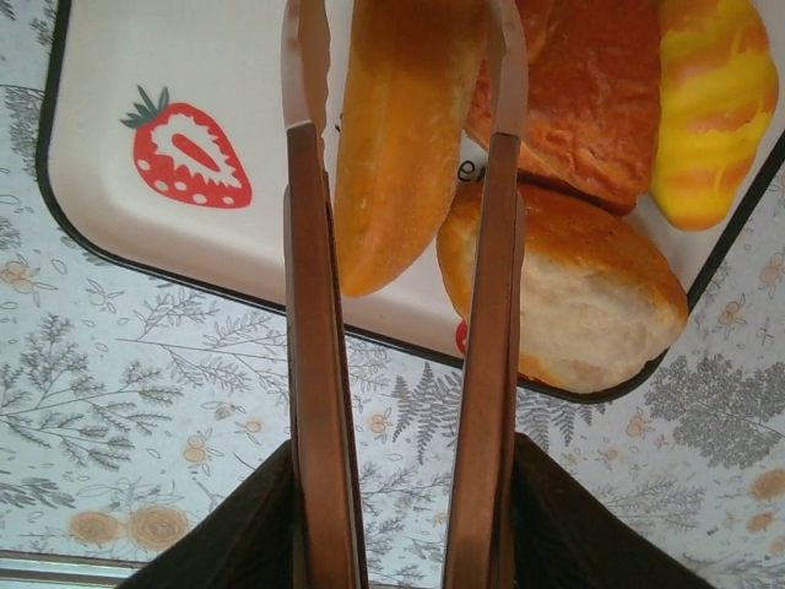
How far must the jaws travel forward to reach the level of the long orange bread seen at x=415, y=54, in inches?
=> Still 5in.
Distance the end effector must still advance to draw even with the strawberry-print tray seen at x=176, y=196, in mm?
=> Roughly 166mm.
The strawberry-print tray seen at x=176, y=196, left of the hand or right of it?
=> Looks like left.
